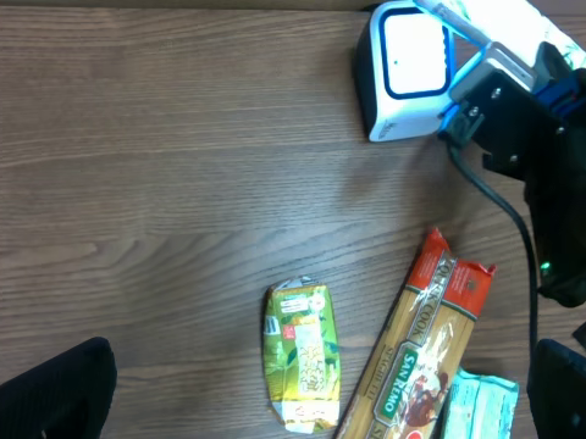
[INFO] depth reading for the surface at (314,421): 0.361 m.
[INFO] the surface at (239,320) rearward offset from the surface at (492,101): 0.148 m.
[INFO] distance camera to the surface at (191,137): 0.427 m.
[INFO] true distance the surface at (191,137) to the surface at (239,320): 0.198 m.
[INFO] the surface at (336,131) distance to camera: 0.445 m.
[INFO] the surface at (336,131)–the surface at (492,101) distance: 0.208 m.
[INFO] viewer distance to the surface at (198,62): 0.439 m.
